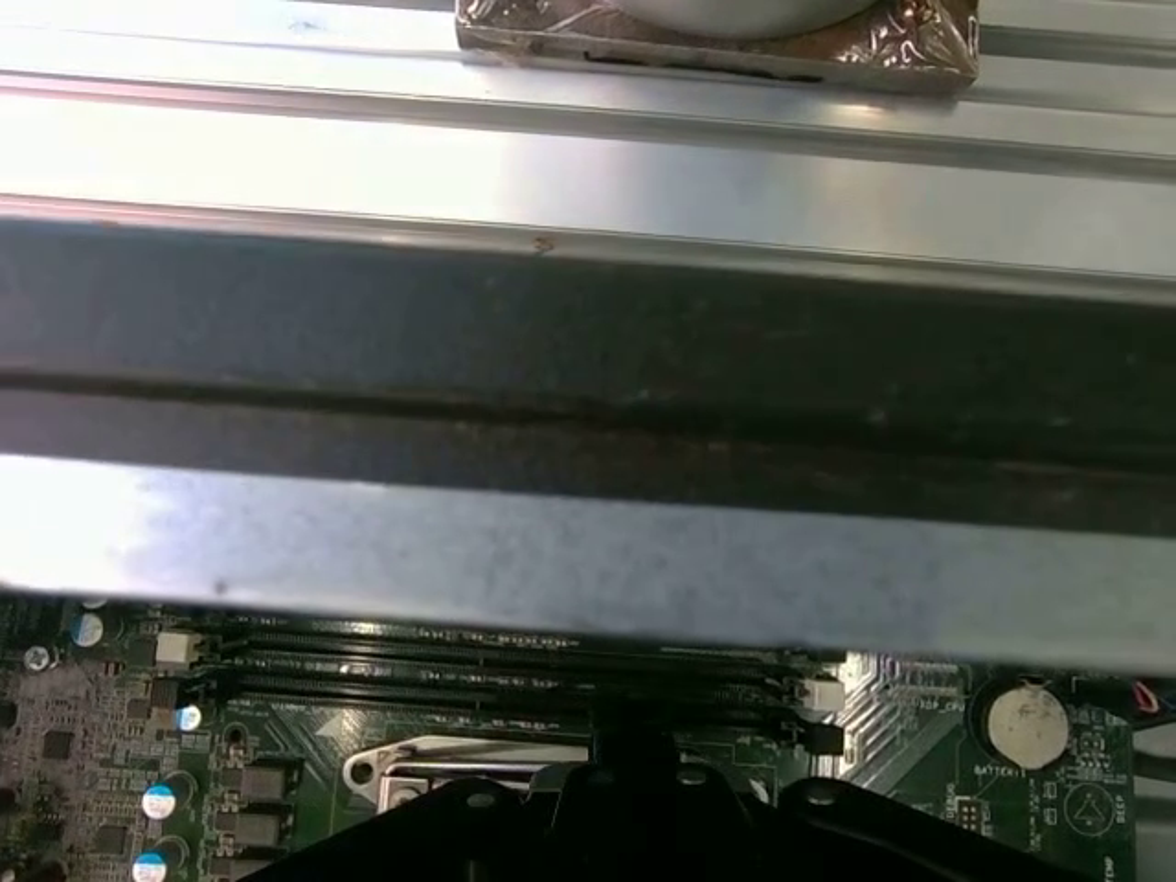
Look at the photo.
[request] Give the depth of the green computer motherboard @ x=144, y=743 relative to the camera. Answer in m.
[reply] 0.176
